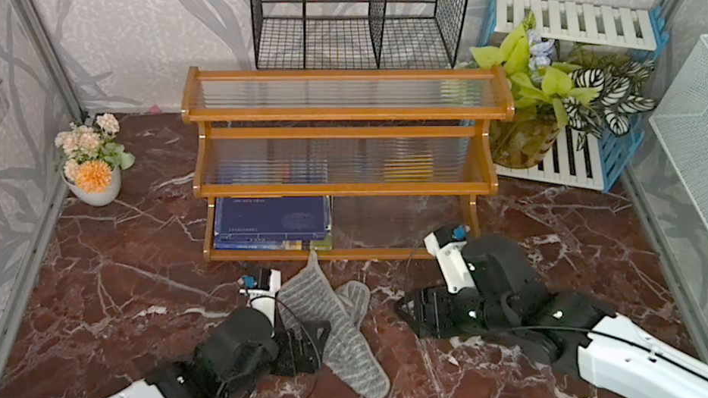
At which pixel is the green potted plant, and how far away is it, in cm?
(552, 93), 92.7 cm
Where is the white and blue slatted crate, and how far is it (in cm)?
(639, 35), 97.5 cm
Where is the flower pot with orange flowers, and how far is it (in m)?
(92, 161), 0.993 m
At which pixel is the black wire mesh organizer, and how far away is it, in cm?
(317, 4), 107.3 cm
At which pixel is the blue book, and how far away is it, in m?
(304, 224), 0.995 m
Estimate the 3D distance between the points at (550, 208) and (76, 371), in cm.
88.3
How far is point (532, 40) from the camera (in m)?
0.94
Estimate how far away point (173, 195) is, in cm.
109.3
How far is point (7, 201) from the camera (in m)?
1.01
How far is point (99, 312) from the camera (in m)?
0.94
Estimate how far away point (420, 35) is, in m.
1.10
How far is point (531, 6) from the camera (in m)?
1.03
